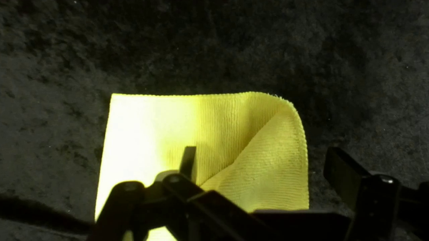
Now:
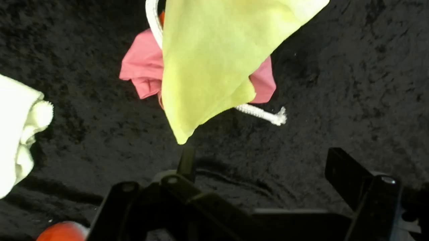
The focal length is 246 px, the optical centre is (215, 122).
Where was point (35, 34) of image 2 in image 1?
out of view
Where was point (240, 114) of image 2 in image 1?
out of view
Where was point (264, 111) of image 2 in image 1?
out of view
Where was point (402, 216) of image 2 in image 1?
on the gripper
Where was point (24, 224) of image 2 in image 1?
out of view
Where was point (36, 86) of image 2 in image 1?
out of view
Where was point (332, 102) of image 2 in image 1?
out of view
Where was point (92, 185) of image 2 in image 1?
out of view
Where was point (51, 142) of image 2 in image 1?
out of view
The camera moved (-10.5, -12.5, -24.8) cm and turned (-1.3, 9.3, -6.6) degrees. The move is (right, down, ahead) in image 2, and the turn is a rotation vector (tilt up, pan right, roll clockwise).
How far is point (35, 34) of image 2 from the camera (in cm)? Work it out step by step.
Match in image 1: out of view, so can't triangulate
Depth ≈ 33.2 cm
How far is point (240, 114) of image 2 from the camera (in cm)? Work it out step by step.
Match in image 1: out of view, so can't triangulate
Depth ≈ 39.5 cm
